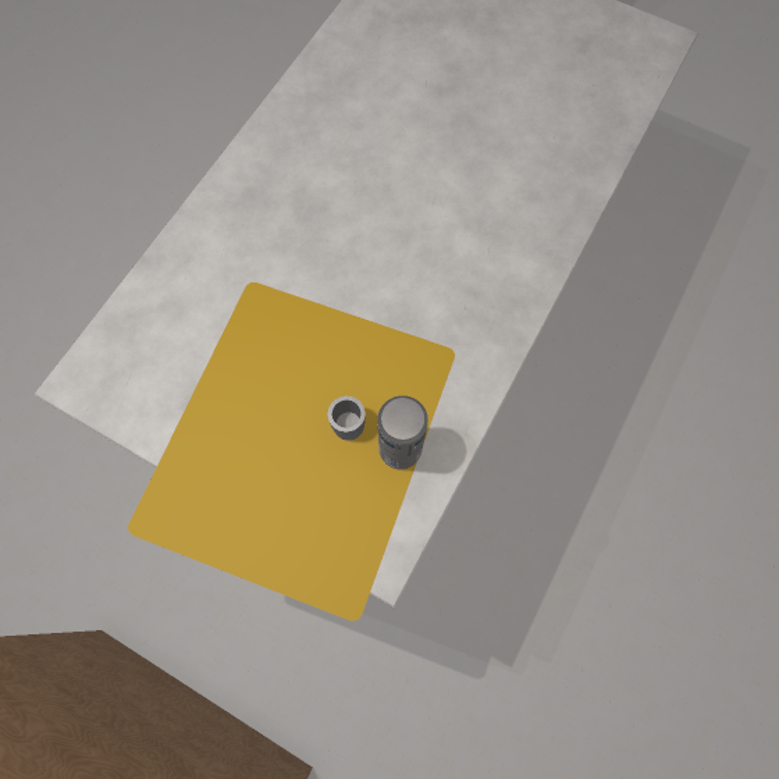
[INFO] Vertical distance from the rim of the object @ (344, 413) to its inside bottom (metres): 0.044 m
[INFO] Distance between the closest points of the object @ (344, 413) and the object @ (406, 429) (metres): 0.023 m
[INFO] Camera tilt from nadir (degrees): 19 deg
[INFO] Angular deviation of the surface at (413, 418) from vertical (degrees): 90 deg
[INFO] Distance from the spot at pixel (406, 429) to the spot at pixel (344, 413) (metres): 0.157 m
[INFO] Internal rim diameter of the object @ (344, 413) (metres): 0.034 m
